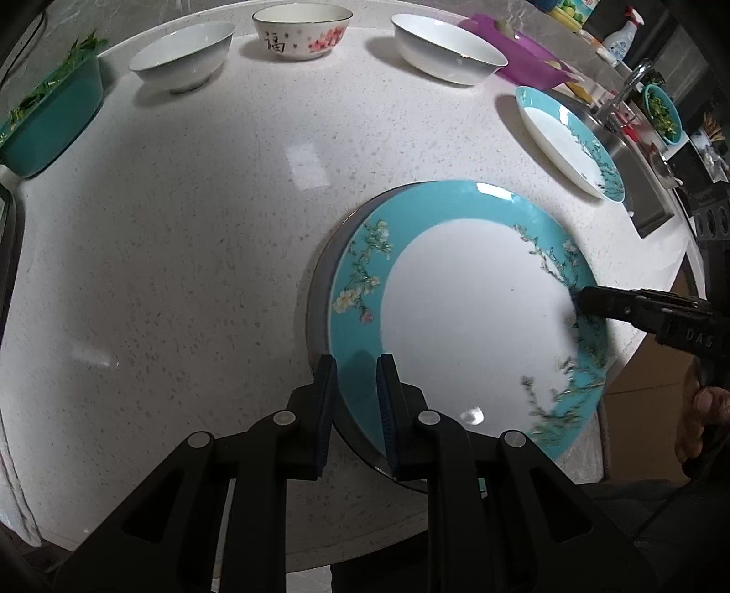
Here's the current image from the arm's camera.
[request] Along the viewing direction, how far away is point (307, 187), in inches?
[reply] Around 8.3 in.
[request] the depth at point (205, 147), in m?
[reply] Around 0.204 m.
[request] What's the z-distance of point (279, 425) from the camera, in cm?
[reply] Around 7.2 cm.
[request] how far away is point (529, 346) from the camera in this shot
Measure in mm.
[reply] Around 181 mm.
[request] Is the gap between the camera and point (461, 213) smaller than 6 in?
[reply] No.
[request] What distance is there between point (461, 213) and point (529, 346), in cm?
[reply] Around 11.7 cm.
